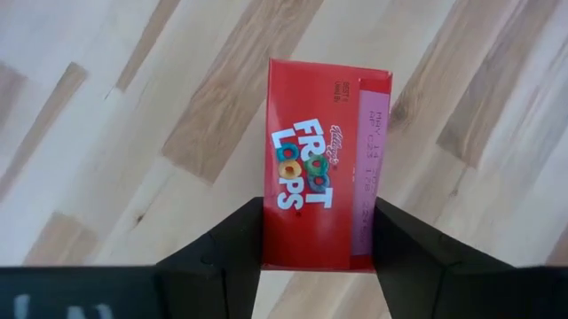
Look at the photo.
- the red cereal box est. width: 37 millimeters.
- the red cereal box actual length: 66 millimeters.
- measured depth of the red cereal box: 90 millimeters.
